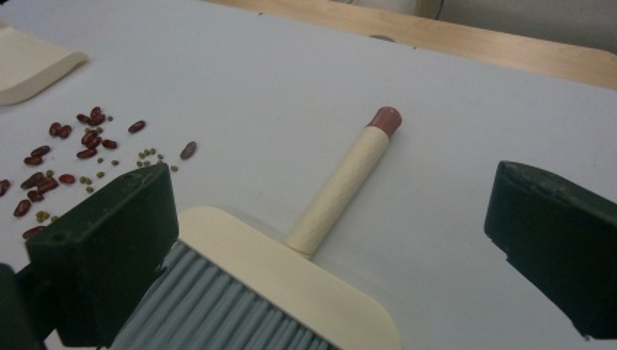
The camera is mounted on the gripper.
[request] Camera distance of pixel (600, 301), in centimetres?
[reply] Maybe 6.1 centimetres.
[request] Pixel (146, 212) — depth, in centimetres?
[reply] Pixel (146, 212) sits about 7.5 centimetres away.
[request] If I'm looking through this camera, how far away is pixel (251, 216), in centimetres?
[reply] Roughly 22.9 centimetres.
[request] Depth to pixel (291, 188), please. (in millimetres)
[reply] The depth is 241 millimetres.
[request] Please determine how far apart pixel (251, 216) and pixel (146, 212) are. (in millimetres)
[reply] Around 156 millimetres.
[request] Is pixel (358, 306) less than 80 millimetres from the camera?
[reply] No.
